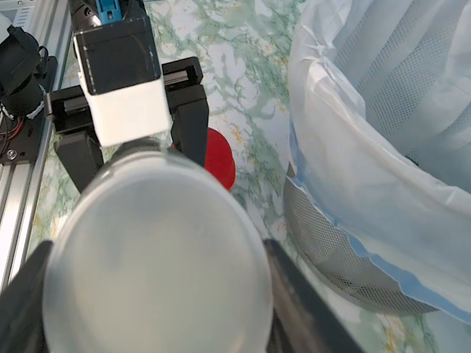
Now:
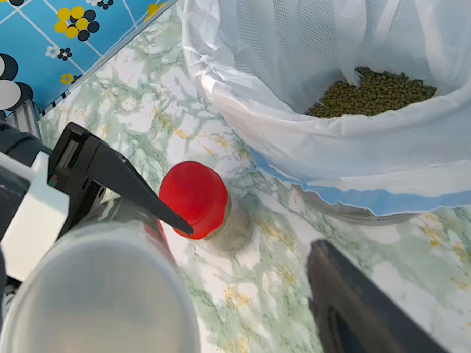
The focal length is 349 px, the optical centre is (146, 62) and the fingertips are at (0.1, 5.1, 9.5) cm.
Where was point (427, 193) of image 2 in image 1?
[459, 305]
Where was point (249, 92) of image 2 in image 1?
[353, 106]
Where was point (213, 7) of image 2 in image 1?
[343, 9]
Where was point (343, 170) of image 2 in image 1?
[384, 233]
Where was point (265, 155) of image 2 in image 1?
[311, 172]
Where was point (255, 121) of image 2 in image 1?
[347, 136]
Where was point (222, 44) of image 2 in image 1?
[334, 48]
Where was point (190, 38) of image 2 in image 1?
[313, 22]
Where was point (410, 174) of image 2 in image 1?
[449, 279]
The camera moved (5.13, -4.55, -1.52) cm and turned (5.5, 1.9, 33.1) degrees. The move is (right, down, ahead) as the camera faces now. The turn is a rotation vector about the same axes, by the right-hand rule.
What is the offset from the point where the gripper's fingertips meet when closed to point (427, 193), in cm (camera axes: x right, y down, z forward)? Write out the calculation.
Same point in image 1: (459, 305)
Lens distortion: small
With the camera's turn undone = (459, 305) rotated by (-5.5, -1.9, -33.1) degrees = (543, 130)
Disparity in x = 543 - 427 = 116 px
Pixels from centre = 543 - 146 = 397 px
Depth = (focal length · move right - pixels from centre · move ahead) / disparity = (349 · 5.13 - 397 · (-1.52)) / 116 = (1790.37 - (-603.44)) / 116 = 2393.81 / 116 = 20.6 cm
Right of the camera ≈ 16.5 cm
Down from the camera ≈ 7.3 cm
From the fingertips = (right, down, depth) - fingertips = (16.5, 7.3, 20.6) - (0.1, 5.1, 9.5) = (16.4, 2.2, 11.1) cm
Would the fingertips close on that exact spot? no
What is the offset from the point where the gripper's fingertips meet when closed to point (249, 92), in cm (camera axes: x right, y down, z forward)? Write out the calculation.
Same point in image 1: (353, 106)
Lens distortion: small
With the camera's turn undone = (353, 106) rotated by (-5.5, -1.9, -33.1) degrees = (338, 22)
Disparity in x = 338 - 249 = 89 px
Pixels from centre = 338 - 146 = 192 px
Depth = (focal length · move right - pixels from centre · move ahead) / disparity = (349 · 5.13 - 192 · (-1.52)) / 89 = (1790.37 - (-291.84)) / 89 = 2082.21 / 89 = 23.4 cm
Right of the camera = (x - centre x) · depth / focal length = (249 - 146) · 23.4 / 349 = 6.9 cm
Down from the camera = (y - centre y) · depth / focal length = (92 - 62) · 23.4 / 349 = 2.0 cm
From the fingertips = (right, down, depth) - fingertips = (6.9, 2.0, 23.4) - (0.1, 5.1, 9.5) = (6.8, -3.1, 13.9) cm
Would the fingertips close on that exact spot? no
